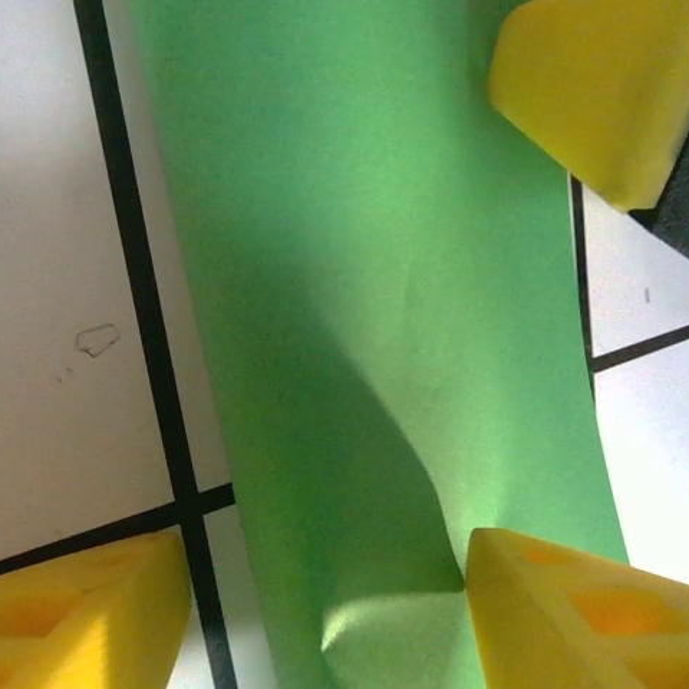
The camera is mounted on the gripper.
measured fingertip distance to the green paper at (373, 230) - 0.057 meters
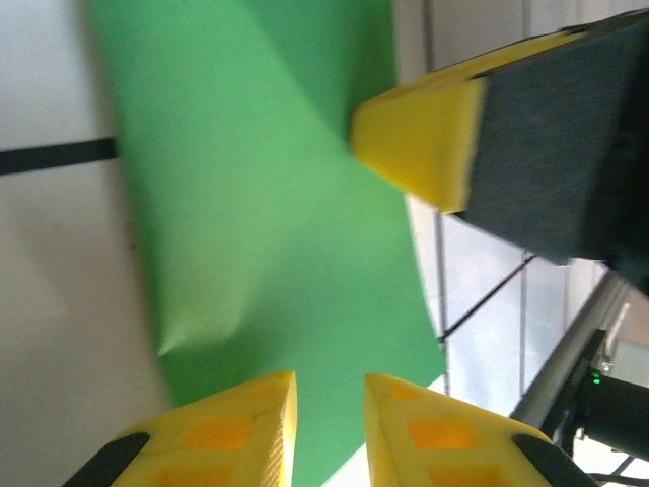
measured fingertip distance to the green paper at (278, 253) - 0.038 meters
